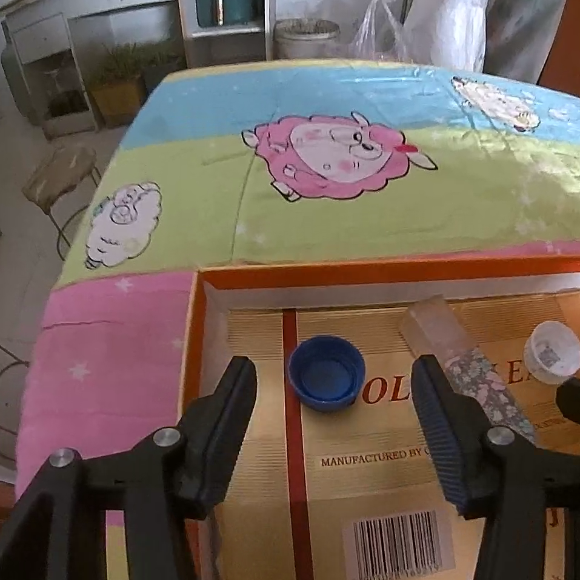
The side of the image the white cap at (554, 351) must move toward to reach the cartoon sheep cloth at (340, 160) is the left.
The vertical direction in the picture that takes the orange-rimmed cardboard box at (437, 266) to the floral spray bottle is down.
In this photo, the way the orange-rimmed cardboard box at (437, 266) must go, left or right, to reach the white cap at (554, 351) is right.
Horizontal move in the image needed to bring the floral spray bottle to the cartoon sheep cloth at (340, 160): left.
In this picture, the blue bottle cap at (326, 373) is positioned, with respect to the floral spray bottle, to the left.
